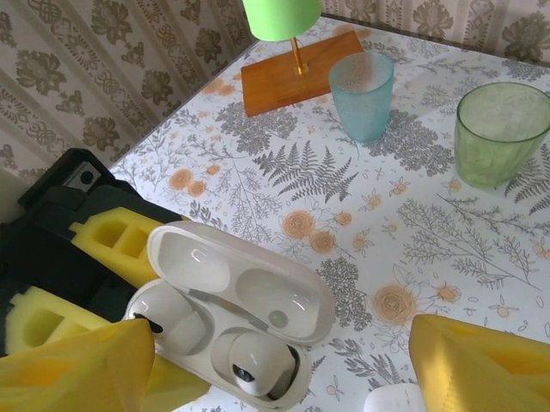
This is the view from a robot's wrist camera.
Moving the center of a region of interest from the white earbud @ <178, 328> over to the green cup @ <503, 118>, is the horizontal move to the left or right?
right
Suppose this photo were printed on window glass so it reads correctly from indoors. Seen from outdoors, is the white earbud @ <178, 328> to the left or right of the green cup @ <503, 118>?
right
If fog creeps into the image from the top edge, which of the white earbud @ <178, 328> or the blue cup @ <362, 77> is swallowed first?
the blue cup
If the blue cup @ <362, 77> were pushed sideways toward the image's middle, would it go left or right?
left
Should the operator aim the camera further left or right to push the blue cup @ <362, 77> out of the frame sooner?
left
